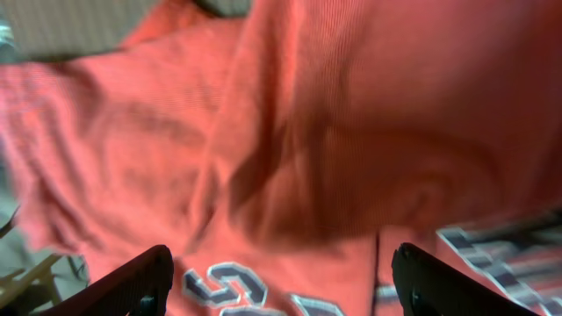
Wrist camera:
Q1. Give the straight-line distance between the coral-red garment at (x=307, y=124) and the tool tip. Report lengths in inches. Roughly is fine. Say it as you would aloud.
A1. Two inches.

